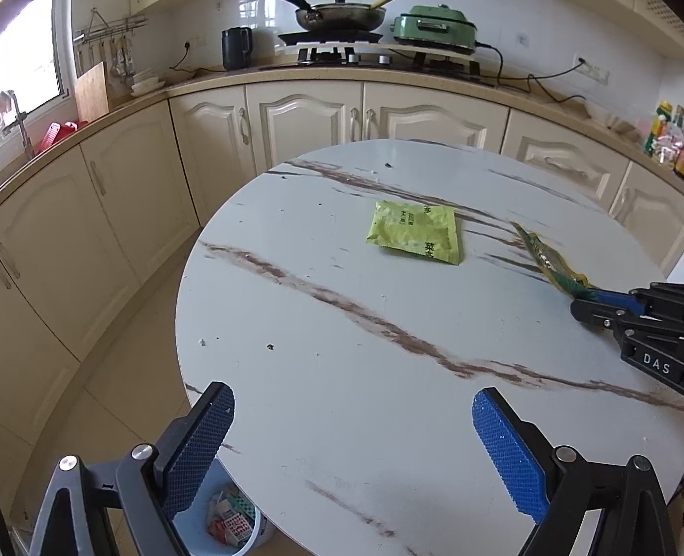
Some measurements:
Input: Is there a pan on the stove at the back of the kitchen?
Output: Yes, there is.
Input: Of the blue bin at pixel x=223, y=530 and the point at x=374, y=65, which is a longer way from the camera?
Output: point at x=374, y=65
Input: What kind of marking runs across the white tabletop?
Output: Brown, marble-like veins.
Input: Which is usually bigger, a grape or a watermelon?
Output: A watermelon is usually much bigger than a grape.
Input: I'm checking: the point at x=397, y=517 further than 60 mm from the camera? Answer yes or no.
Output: Yes.
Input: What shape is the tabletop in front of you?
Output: The tabletop has a rounded shape with a curved edge.
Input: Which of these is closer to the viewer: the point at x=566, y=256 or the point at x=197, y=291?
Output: point at x=197, y=291
